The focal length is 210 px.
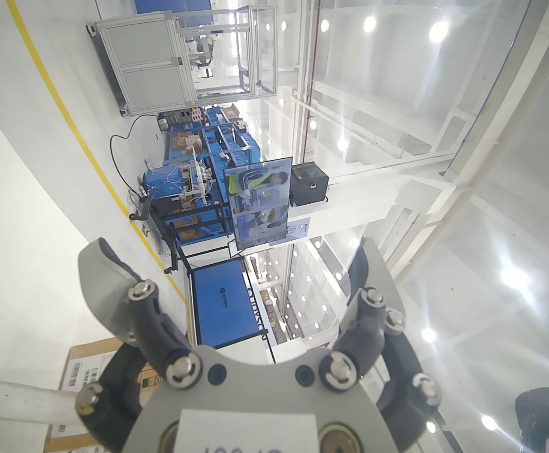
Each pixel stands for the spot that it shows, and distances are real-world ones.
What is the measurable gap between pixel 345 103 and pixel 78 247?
15.935 ft

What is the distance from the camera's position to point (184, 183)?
273.7cm

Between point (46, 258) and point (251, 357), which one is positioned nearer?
point (46, 258)

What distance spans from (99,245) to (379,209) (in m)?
4.542

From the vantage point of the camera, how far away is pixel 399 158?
3419 mm

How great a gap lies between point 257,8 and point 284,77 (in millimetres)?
2836

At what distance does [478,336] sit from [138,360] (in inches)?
193.28

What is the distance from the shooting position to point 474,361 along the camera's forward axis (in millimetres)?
3036

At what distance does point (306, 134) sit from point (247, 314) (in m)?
4.226

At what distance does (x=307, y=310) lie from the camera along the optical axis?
6.408 meters

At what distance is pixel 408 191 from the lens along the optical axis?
352.6cm

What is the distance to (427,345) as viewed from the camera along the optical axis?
378.3cm

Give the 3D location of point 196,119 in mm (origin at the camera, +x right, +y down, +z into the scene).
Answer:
(-1512, -2561, 4653)

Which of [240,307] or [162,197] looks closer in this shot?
[162,197]

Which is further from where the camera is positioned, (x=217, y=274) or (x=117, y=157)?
(x=217, y=274)

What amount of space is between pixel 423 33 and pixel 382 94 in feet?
3.168

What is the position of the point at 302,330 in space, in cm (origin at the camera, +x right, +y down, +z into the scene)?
(123.1, 307.4, 621.3)

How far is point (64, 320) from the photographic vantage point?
0.299m

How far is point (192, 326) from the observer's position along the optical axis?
328.2 cm

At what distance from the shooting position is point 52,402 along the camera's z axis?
23.0 centimetres

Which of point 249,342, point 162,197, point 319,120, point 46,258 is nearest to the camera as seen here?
point 46,258

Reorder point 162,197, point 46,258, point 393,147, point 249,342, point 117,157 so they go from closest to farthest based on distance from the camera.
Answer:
point 46,258 → point 117,157 → point 162,197 → point 249,342 → point 393,147

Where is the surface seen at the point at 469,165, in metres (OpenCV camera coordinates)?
(3.160, -0.988, 2.913)
